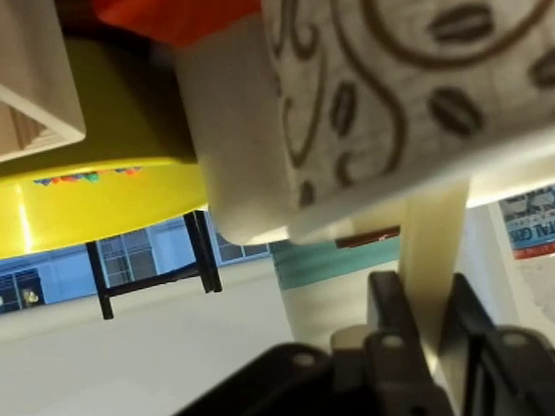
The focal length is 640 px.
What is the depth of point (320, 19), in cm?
9.9
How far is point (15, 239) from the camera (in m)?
0.360
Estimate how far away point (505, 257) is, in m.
1.481
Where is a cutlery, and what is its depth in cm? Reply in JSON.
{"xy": [434, 234], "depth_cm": 14.4}
